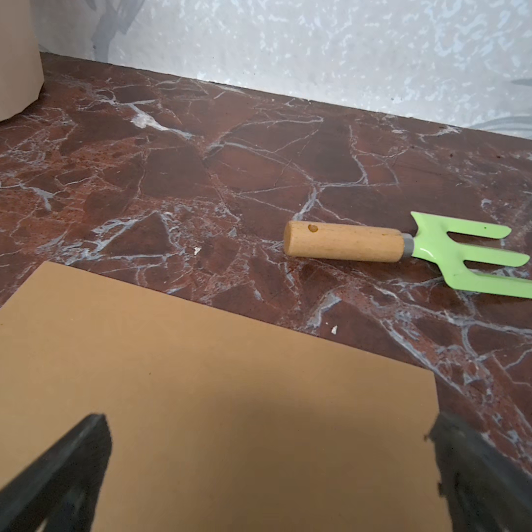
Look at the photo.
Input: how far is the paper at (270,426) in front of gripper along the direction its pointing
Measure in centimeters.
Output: 4.3 cm.
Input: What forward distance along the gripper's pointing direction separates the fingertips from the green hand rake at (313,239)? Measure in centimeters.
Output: 13.0 cm.
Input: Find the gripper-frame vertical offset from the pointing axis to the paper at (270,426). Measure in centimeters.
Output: Down by 5.9 cm.
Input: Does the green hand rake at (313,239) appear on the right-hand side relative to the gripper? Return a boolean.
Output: True
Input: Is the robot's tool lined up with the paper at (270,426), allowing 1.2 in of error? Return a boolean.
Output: False
